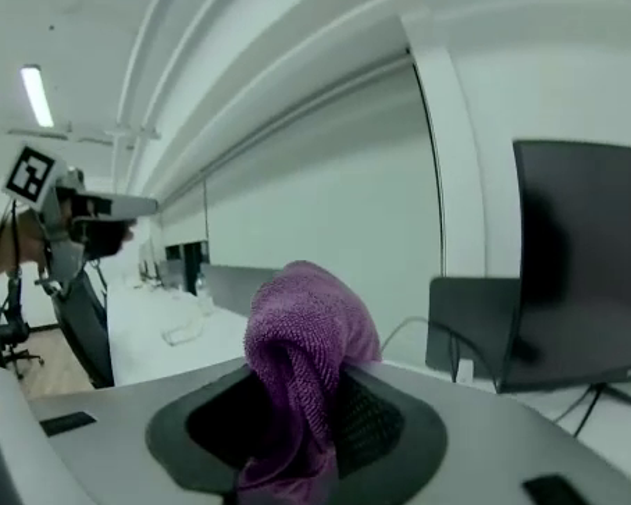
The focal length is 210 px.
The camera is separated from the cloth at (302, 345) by 7.6 cm.
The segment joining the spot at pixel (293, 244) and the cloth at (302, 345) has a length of 101.0 cm.
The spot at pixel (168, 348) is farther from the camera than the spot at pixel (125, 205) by 42.3 cm.
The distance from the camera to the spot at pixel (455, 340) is 43.0 cm.
